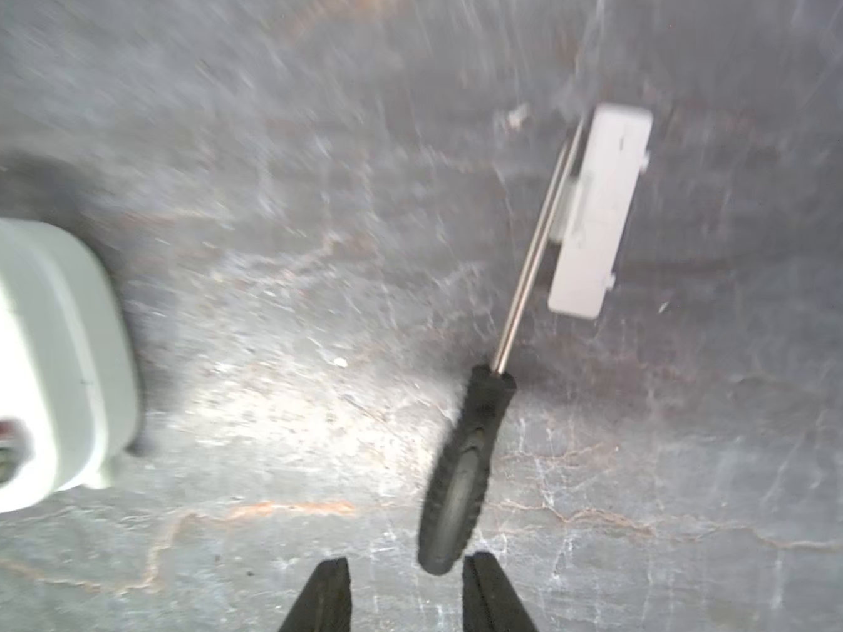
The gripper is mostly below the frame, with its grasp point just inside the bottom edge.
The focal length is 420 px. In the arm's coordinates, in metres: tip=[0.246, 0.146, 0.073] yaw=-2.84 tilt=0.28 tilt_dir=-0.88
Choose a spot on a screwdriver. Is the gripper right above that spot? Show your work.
Screwdriver: pixel (457, 468)
Where the gripper would land: (428, 460)
Gap right in the picture ≈ 0.011 m
Gap up in the picture ≈ 0.001 m
Picture right, in the arm's axes = (cos(yaw), sin(yaw)) = (cos(-2.84), sin(-2.84)) = (-0.955, -0.297)
Picture up, in the arm's axes = (-sin(yaw), cos(yaw)) = (0.297, -0.955)
Move = gap right × picture right + gap up × picture up = 0.011 × (-0.955, -0.297) + 0.001 × (0.297, -0.955) = (-0.010, -0.004) m
Goal = tip + move = (0.246, 0.146) + (-0.010, -0.004) = (0.236, 0.142) m
Length of the move = √((-0.010)² + (-0.004)²) = 0.011 m
Lined up (within 0.02 m)? 0.011 < 0.02, so yes
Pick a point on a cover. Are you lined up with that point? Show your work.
Cover: pixel (598, 209)
Where the gripper would land: (428, 460)
Gap right in the picture ≈ 0.052 m
Gap up in the picture ≈ 0.083 m
Picture right, in the arm's axes = (cos(yaw), sin(yaw)) = (cos(-2.84), sin(-2.84)) = (-0.955, -0.297)
Picture up, in the arm's axes = (-sin(yaw), cos(yaw)) = (0.297, -0.955)
Move = gap right × picture right + gap up × picture up = 0.052 × (-0.955, -0.297) + 0.083 × (0.297, -0.955) = (-0.025, -0.095) m
Goal = tip + move = (0.246, 0.146) + (-0.025, -0.095) = (0.221, 0.051) m
Length of the move = √((-0.025)² + (-0.095)²) = 0.098 m
Lined up (within 0.02 m)? 0.098 ≥ 0.02, so no
